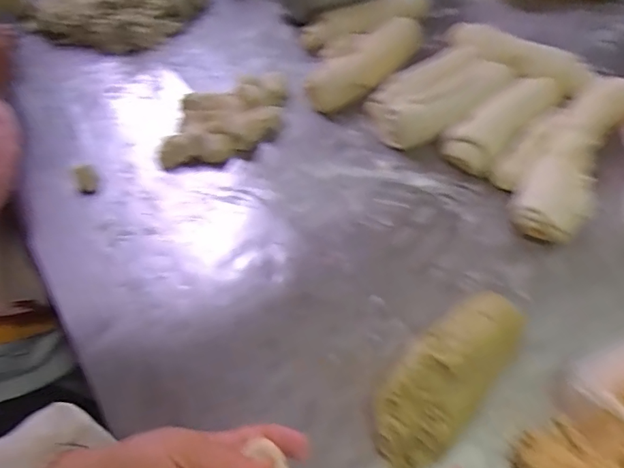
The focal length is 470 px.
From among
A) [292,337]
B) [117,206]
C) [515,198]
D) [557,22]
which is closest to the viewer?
[292,337]

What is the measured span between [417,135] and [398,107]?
0.159ft

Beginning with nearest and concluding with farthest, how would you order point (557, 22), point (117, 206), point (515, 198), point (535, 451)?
point (535, 451)
point (515, 198)
point (117, 206)
point (557, 22)

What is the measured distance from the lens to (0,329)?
1.952 ft

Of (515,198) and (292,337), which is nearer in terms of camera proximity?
(292,337)

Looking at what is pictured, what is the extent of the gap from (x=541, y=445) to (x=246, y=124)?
50.9cm

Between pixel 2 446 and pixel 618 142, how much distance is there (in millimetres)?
686

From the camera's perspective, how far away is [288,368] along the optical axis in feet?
1.544

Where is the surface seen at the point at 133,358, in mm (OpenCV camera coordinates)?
(-190, 132, 499)

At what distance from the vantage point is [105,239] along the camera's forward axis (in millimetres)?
572

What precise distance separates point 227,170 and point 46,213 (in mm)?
231

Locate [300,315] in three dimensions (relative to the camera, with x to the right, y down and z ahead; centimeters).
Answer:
(-1.2, 8.7, 50.3)

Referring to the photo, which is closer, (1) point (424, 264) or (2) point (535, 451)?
(2) point (535, 451)

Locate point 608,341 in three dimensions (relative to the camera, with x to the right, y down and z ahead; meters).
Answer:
(0.277, 0.100, 0.439)

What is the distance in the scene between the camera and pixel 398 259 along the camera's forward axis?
1.761 ft

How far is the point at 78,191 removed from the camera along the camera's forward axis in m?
0.633

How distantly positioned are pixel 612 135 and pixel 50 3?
0.955m

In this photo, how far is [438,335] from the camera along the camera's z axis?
0.419 meters

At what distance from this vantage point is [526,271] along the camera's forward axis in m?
0.539

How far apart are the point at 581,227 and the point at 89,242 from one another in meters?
0.580

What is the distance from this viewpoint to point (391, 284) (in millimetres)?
518

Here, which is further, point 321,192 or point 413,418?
point 321,192

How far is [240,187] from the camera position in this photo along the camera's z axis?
0.620 meters
